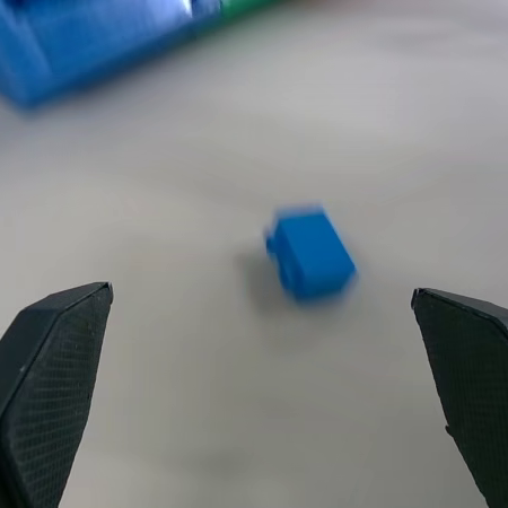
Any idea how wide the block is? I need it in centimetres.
roughly 2.5 centimetres

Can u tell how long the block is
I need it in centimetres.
roughly 3.5 centimetres

